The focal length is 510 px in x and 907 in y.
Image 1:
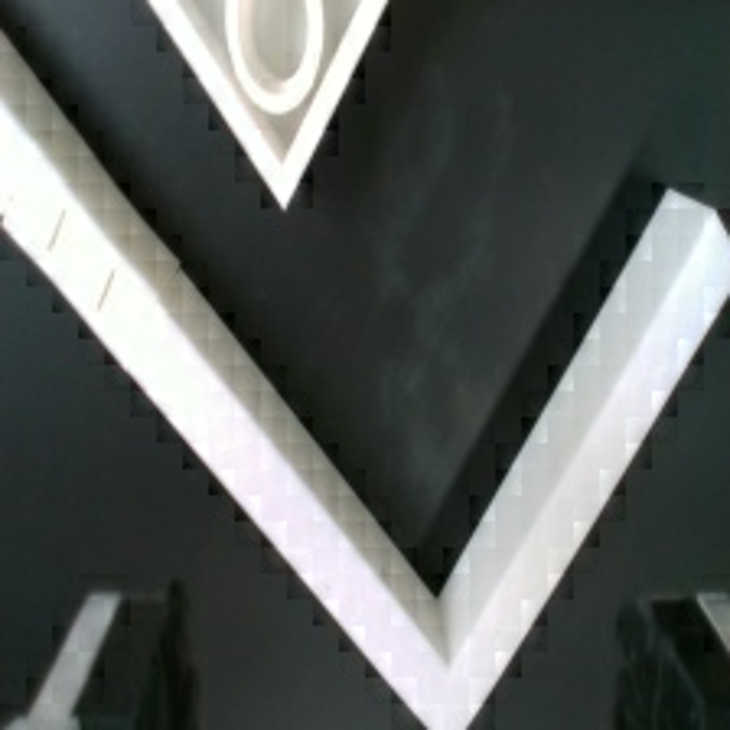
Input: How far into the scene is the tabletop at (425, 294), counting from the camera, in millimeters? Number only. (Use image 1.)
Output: 228
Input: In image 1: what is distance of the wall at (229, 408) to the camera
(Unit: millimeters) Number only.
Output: 200
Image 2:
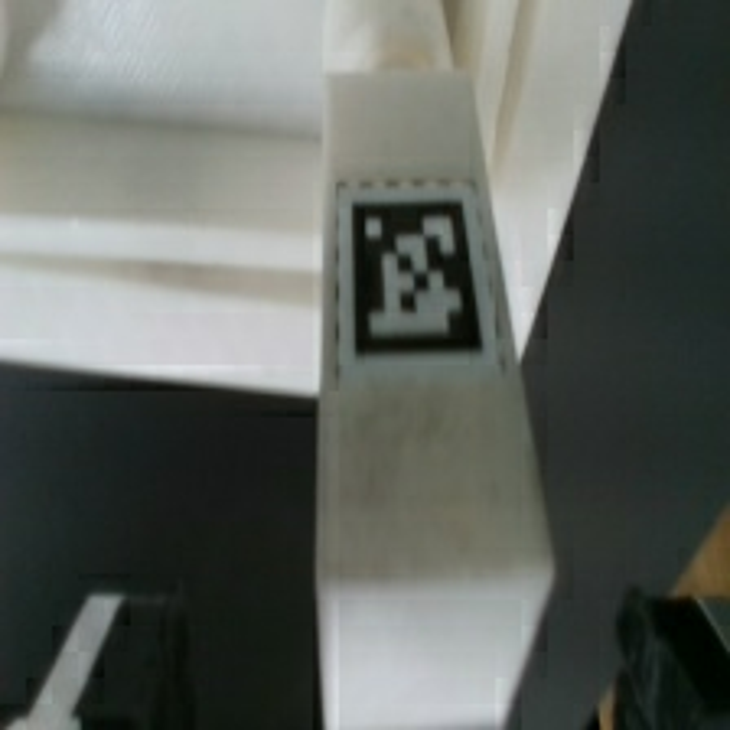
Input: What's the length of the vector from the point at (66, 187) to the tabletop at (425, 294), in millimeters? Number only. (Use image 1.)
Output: 140
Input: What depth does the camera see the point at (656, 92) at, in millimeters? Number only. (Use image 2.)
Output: 159
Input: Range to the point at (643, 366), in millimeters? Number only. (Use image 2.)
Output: 210
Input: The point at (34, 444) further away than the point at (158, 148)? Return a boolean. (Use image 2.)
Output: true
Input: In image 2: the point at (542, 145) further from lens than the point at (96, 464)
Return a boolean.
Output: false
